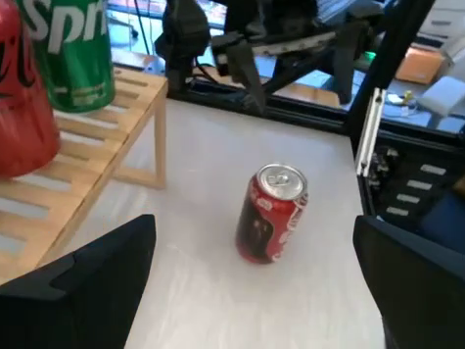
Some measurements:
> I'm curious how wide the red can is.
6.1 cm
